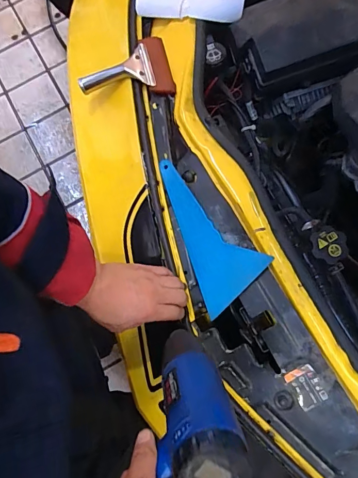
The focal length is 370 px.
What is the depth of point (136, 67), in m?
0.670
